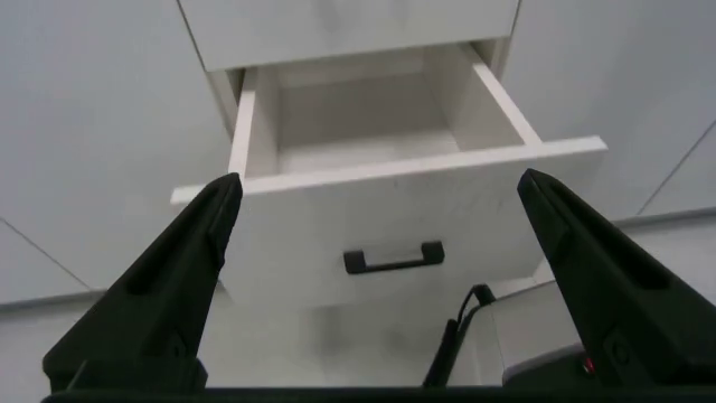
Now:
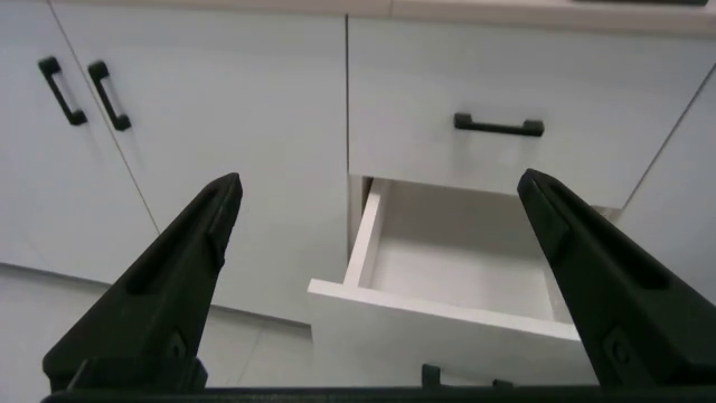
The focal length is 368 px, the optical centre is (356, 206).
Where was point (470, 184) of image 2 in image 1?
[348, 46]
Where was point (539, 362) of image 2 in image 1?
[459, 203]
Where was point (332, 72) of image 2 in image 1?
out of view
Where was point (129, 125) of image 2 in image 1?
out of view
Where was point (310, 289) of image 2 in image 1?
[173, 198]
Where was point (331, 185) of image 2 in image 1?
[191, 93]
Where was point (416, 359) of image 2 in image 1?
[334, 249]
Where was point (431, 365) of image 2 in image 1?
[353, 251]
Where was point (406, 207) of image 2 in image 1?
[301, 115]
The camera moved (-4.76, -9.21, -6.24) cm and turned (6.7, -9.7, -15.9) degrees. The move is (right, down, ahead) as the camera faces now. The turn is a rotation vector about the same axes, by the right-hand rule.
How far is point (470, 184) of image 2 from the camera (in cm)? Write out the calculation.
Same point in image 1: (348, 46)
Lens distortion: small
Corrected for the turn = (348, 46) rotated by (-6.7, 9.7, 15.9) degrees = (447, 104)
Disparity in y = 104 - 184 = -80 px
Pixels from centre = 104 - 206 = -102 px
Depth = (focal length · move down - pixels from centre · move ahead) / disparity = (368 · (-9.21) - (-102) · (-6.24)) / (-80) = (-3389.28 - 636.48) / (-80) = -4025.76 / (-80) = 50.3 cm
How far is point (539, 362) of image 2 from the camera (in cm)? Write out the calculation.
Same point in image 1: (459, 203)
Lens distortion: small
Corrected for the turn = (459, 203) rotated by (-6.7, 9.7, 15.9) degrees = (521, 287)
Disparity in y = 287 - 362 = -75 px
Pixels from centre = 287 - 206 = 81 px
Depth = (focal length · move down - pixels from centre · move ahead) / disparity = (368 · (-9.21) - 81 · (-6.24)) / (-75) = (-3389.28 - (-505.44)) / (-75) = -2883.84 / (-75) = 38.5 cm
